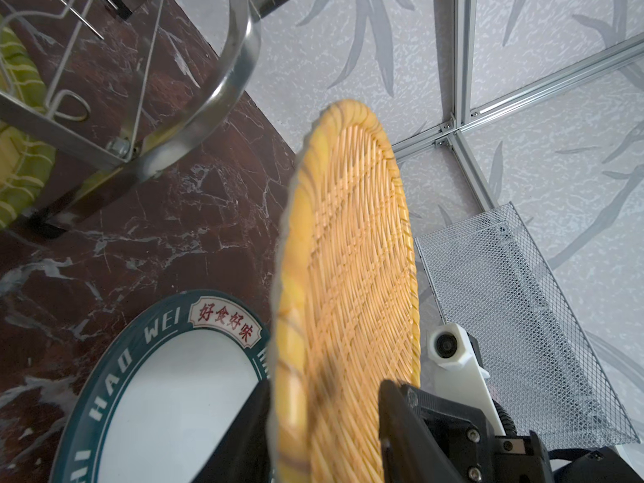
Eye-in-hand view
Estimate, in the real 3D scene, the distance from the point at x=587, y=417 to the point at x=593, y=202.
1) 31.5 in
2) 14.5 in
2
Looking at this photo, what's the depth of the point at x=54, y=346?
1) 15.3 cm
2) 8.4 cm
1
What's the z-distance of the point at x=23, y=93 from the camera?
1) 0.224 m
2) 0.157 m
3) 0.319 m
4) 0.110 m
2
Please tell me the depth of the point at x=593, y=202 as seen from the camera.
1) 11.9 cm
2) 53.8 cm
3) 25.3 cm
2
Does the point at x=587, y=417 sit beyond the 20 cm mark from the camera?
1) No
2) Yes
2
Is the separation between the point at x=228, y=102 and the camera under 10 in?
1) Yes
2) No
1
